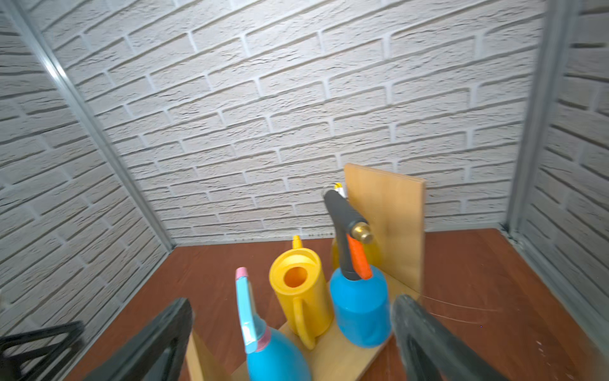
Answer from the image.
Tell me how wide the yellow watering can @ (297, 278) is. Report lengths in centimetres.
I'd put it at 8.5 cm.
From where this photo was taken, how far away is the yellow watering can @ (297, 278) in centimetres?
Somewhere near 39.0 cm.
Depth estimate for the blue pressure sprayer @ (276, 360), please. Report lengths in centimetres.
Approximately 27.0 cm.
